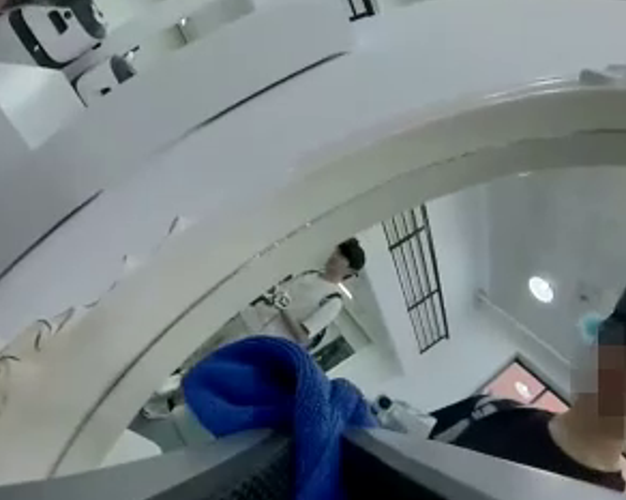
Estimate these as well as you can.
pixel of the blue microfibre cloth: [271, 398]
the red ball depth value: not in frame
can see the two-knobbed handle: no
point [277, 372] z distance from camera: 99 millimetres
